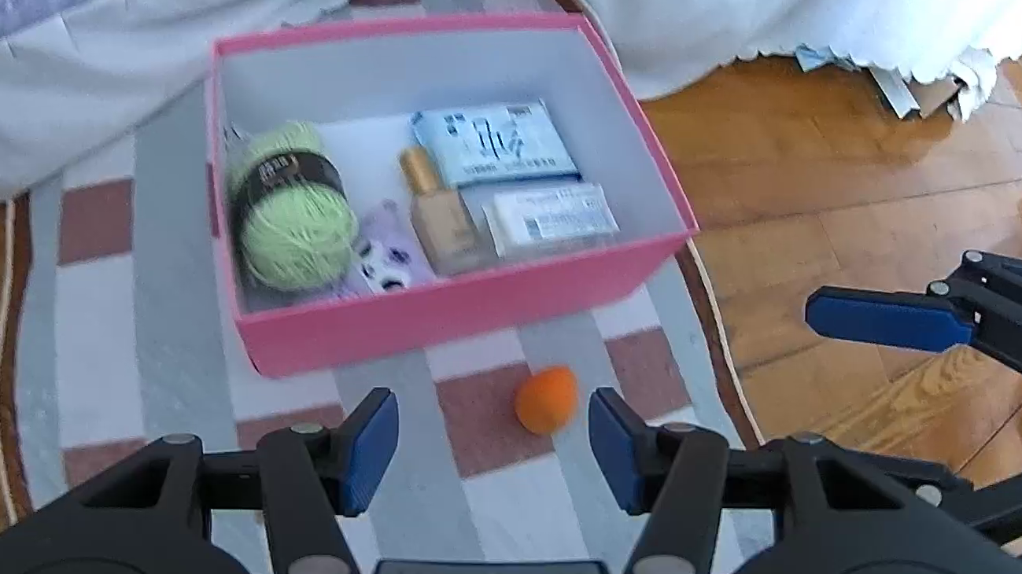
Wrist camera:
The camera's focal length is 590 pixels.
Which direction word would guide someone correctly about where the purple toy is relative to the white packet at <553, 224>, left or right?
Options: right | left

left

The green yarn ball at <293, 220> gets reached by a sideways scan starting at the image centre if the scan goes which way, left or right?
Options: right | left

left

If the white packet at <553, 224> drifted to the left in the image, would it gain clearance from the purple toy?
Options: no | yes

no

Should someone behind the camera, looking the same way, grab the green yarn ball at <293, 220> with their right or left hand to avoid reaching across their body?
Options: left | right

left

